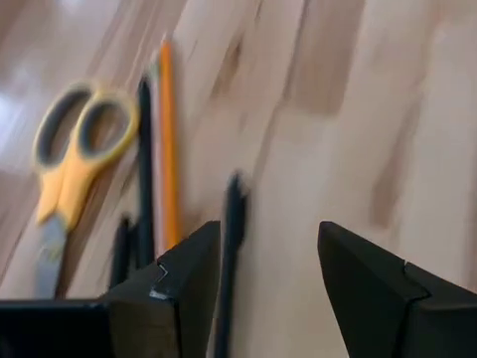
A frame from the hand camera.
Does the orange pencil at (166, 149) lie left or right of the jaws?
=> left
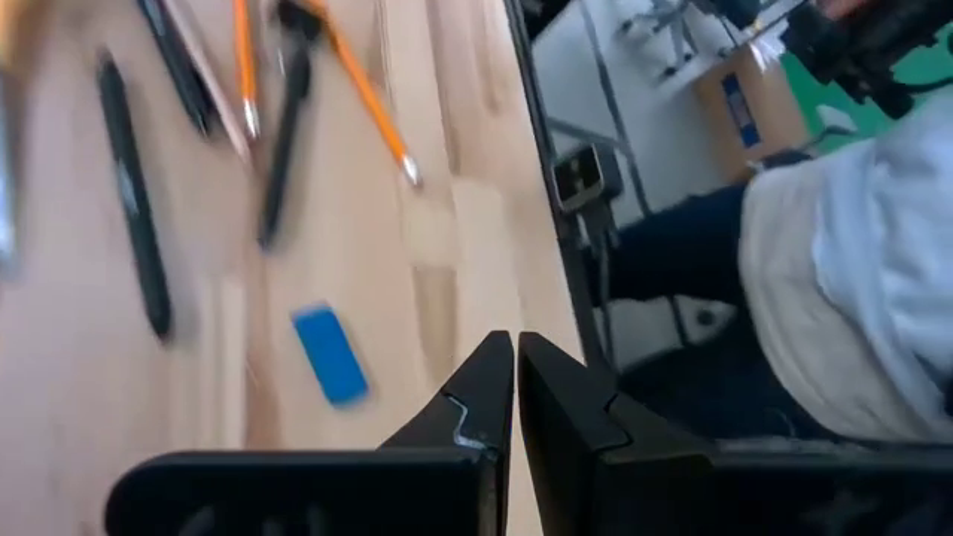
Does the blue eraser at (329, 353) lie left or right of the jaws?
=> left
